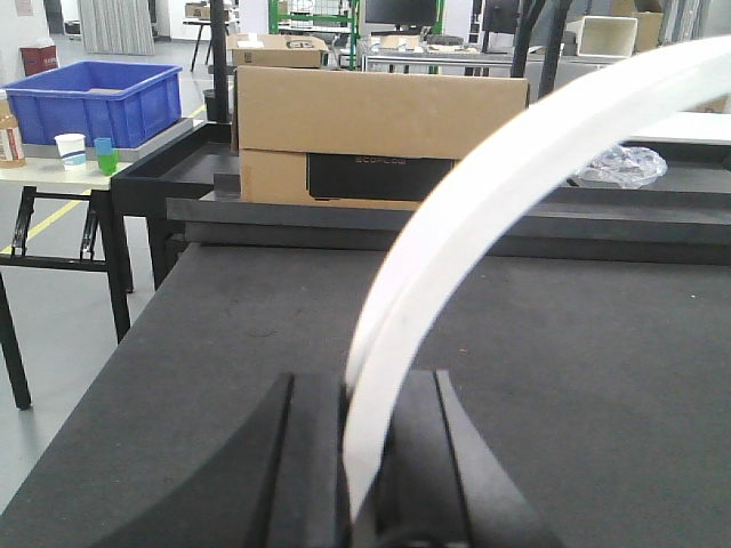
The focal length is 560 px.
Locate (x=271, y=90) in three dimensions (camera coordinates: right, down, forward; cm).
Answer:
(-12.7, -24.7, 88.5)

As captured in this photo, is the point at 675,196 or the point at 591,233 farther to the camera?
the point at 675,196

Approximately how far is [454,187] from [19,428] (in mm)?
1829

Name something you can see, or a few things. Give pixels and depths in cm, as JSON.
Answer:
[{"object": "PVC pipe", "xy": [514, 154], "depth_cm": 8.4}, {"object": "blue bin", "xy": [91, 97], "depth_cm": 143.9}]

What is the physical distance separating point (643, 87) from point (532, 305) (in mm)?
779

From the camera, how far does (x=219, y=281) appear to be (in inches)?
33.66

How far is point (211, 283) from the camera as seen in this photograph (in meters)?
0.847

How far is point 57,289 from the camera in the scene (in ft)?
7.429

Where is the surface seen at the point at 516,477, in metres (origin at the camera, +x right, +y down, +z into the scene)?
(0.153, 0.213, 0.527)

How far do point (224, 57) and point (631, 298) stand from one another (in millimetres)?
1504

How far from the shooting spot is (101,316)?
2.085m

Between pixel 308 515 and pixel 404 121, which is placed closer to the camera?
pixel 308 515

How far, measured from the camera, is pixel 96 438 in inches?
21.97

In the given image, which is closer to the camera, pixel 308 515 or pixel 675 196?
pixel 308 515

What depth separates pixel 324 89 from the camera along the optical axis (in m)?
0.885

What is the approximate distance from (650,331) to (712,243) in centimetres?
28.3

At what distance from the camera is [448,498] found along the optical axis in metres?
0.075

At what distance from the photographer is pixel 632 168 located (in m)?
1.670
